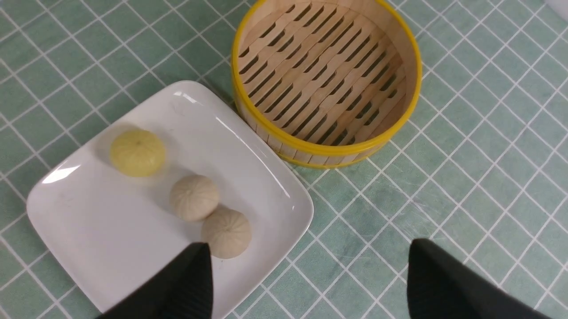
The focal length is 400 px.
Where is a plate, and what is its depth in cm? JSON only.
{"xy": [113, 234], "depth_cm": 43.9}
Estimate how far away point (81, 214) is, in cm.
44.0
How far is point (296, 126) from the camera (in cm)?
48.3
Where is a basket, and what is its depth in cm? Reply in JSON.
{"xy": [326, 67], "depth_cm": 51.1}
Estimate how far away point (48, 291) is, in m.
0.418
